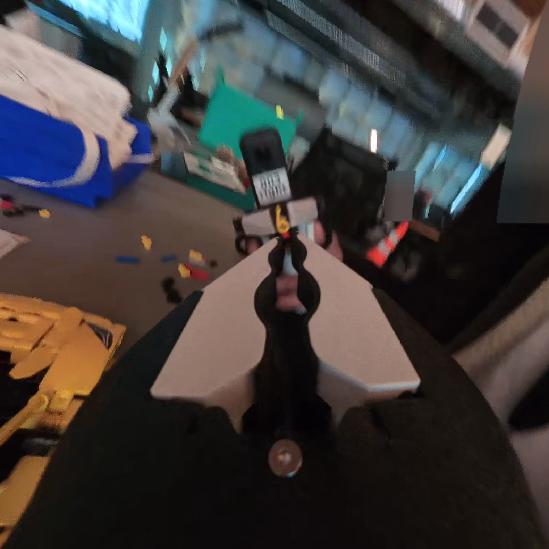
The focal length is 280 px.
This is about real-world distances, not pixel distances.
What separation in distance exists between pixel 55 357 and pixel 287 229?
0.15 meters

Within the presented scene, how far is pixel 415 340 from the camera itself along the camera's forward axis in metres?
0.07

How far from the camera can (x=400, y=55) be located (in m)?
4.31

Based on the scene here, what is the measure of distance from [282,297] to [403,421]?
23.3 centimetres

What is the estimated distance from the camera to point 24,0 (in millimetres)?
1080

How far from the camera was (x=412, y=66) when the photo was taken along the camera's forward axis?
436.3 cm

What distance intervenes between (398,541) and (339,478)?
0.01 meters

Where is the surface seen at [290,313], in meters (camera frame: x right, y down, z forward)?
(0.023, 0.048, 0.353)

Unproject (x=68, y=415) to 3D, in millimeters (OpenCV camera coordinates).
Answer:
(-100, 69, 148)

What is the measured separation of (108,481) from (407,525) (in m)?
0.05

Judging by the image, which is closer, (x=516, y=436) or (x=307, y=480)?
(x=307, y=480)

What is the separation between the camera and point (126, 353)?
3.03 inches

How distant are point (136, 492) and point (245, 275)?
0.217ft

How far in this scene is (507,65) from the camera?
9.198 feet

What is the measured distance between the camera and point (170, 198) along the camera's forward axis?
0.56 m

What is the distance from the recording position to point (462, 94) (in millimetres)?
4473

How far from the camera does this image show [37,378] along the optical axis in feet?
0.54

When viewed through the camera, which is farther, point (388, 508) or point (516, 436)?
point (516, 436)

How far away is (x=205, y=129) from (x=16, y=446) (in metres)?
1.33

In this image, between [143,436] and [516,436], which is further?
[516,436]

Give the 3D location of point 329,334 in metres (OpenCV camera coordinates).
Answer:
(0.016, 0.017, 0.079)
